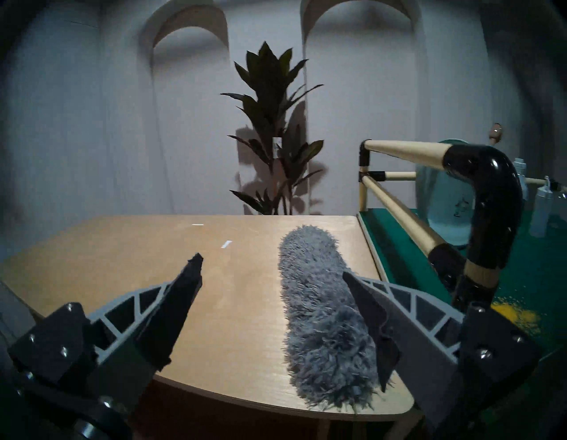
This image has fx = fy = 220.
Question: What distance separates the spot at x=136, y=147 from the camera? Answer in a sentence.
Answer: From the viewpoint of this photo, the spot at x=136, y=147 is 1.65 meters away.

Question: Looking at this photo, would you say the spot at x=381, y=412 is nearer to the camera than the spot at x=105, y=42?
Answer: yes

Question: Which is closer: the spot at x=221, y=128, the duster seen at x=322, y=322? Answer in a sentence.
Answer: The spot at x=221, y=128 and the duster seen at x=322, y=322 differ in depth, and the closer of them is the duster seen at x=322, y=322.

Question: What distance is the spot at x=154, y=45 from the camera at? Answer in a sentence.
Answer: The spot at x=154, y=45 is at a depth of 1.54 meters.

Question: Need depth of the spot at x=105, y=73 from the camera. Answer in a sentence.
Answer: The depth of the spot at x=105, y=73 is 1.46 meters.

